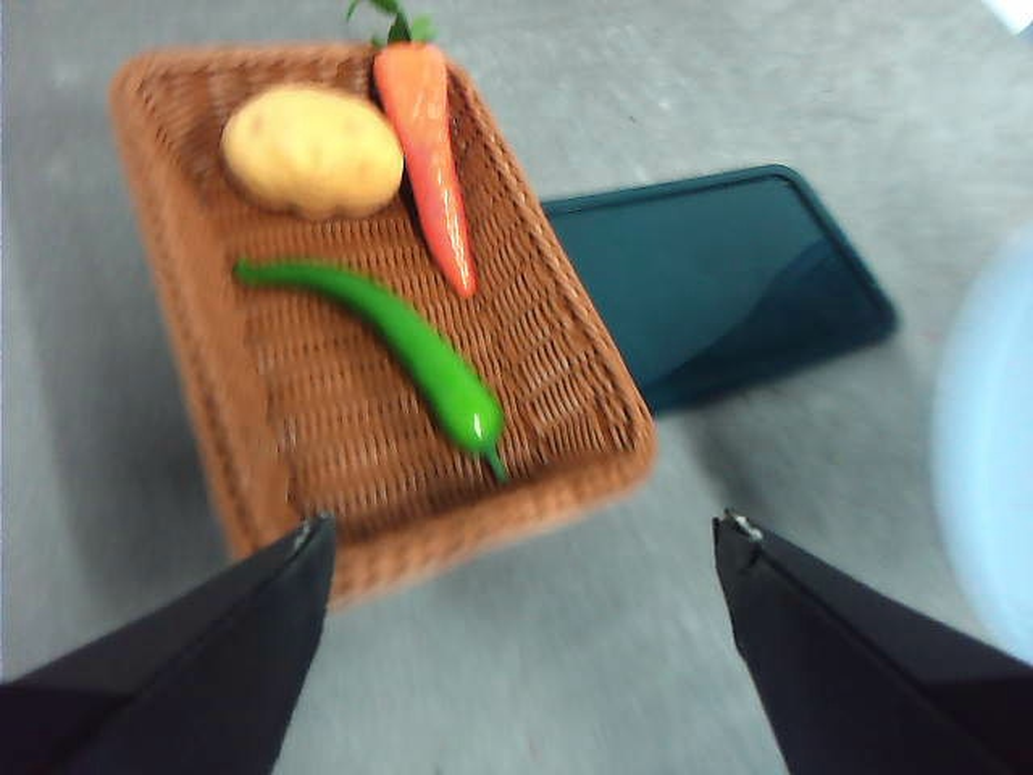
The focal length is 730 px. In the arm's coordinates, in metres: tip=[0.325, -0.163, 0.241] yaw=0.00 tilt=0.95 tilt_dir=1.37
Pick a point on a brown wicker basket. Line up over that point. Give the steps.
Brown wicker basket: pixel (179, 339)
Where the gripper would land: (394, 723)
Offset right in the image ≈ -0.109 m
Offset up in the image ≈ 0.135 m
Image right, in the arm's axes = (cos(yaw), sin(yaw)) = (cos(0.00), sin(0.00)) = (1.000, 0.000)
Image up, in the arm's axes = (-sin(yaw), cos(yaw)) = (0.000, 1.000)
Move = offset right × image right + offset up × image up = -0.109 × (1.000, 0.000) + 0.135 × (0.000, 1.000) = (-0.109, 0.135) m
New position = tip + move = (0.325, -0.163) + (-0.109, 0.135) = (0.216, -0.028) m
Distance to move = √((-0.109)² + 0.135²) = 0.174 m
Lined up already (within 0.02 m)? 0.174 ≥ 0.02, so no
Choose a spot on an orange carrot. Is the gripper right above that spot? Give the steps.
Orange carrot: pixel (431, 136)
Where the gripper would land: (394, 723)
Offset right in the image ≈ -0.014 m, after correcting for the viewing angle (in raw pixels, the point is right of the landing spot)
Offset up in the image ≈ 0.290 m
Image right, in the arm's axes = (cos(yaw), sin(yaw)) = (cos(0.00), sin(0.00)) = (1.000, 0.000)
Image up, in the arm's axes = (-sin(yaw), cos(yaw)) = (0.000, 1.000)
Move = offset right × image right + offset up × image up = -0.014 × (1.000, 0.000) + 0.290 × (0.000, 1.000) = (-0.014, 0.290) m
New position = tip + move = (0.325, -0.163) + (-0.014, 0.290) = (0.311, 0.127) m
Distance to move = √((-0.014)² + 0.290²) = 0.290 m
Lined up (within 0.02 m)? 0.290 ≥ 0.02, so no
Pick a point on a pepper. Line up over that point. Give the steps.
Pepper: pixel (405, 343)
Where the gripper would land: (394, 723)
Offset right in the image ≈ -0.015 m
Offset up in the image ≈ 0.167 m
Image right, in the arm's axes = (cos(yaw), sin(yaw)) = (cos(0.00), sin(0.00)) = (1.000, 0.000)
Image up, in the arm's axes = (-sin(yaw), cos(yaw)) = (0.000, 1.000)
Move = offset right × image right + offset up × image up = -0.015 × (1.000, 0.000) + 0.167 × (0.000, 1.000) = (-0.015, 0.167) m
New position = tip + move = (0.325, -0.163) + (-0.015, 0.167) = (0.310, 0.004) m
Distance to move = √((-0.015)² + 0.167²) = 0.168 m
Lined up already (within 0.02 m)? 0.168 ≥ 0.02, so no
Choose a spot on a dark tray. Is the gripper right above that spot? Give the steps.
Dark tray: pixel (710, 283)
Where the gripper would land: (394, 723)
Offset right in the image ≈ 0.186 m
Offset up in the image ≈ 0.276 m
Image right, in the arm's axes = (cos(yaw), sin(yaw)) = (cos(0.00), sin(0.00)) = (1.000, 0.000)
Image up, in the arm's axes = (-sin(yaw), cos(yaw)) = (0.000, 1.000)
Move = offset right × image right + offset up × image up = 0.186 × (1.000, 0.000) + 0.276 × (0.000, 1.000) = (0.186, 0.276) m
New position = tip + move = (0.325, -0.163) + (0.186, 0.276) = (0.511, 0.113) m
Distance to move = √(0.186² + 0.276²) = 0.333 m
Lined up (within 0.02 m)? 0.333 ≥ 0.02, so no
